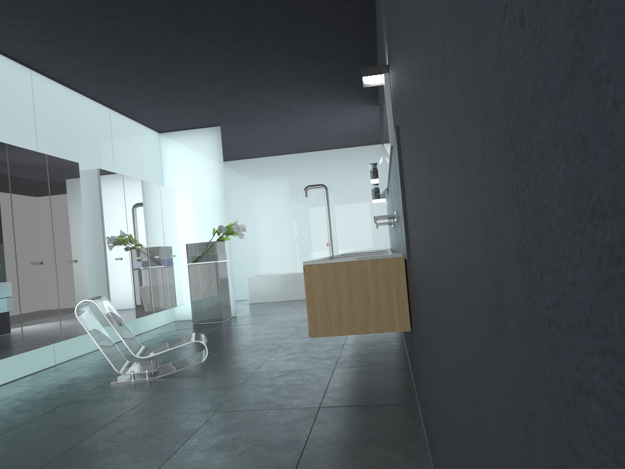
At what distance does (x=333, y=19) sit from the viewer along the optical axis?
20.4ft

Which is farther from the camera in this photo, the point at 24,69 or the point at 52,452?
the point at 24,69

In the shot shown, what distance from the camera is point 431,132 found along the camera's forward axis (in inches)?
57.0

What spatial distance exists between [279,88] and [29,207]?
168 inches

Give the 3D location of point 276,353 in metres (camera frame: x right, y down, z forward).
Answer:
(-0.42, 1.25, 6.31)

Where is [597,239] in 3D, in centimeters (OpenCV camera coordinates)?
(21, -1, 39)

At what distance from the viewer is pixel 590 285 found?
41 cm

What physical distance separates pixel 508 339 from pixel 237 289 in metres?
14.1

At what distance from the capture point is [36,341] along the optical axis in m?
5.91

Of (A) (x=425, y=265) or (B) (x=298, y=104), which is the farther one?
(B) (x=298, y=104)

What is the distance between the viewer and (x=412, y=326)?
12.2 ft

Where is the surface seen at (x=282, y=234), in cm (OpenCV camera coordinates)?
(-79, -32, 1441)

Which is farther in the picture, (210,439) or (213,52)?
(213,52)

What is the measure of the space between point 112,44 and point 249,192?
8.24 m

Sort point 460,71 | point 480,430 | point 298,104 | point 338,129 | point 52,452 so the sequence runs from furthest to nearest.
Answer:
point 338,129
point 298,104
point 52,452
point 480,430
point 460,71

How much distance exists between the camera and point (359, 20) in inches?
248

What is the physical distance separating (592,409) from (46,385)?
6.17m

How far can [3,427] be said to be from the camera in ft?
13.9

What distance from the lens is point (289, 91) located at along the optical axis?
8866mm

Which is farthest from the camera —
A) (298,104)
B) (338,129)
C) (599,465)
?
(338,129)

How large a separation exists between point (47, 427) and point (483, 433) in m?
4.00

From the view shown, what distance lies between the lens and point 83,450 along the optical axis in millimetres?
3514

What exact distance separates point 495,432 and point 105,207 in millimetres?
7559
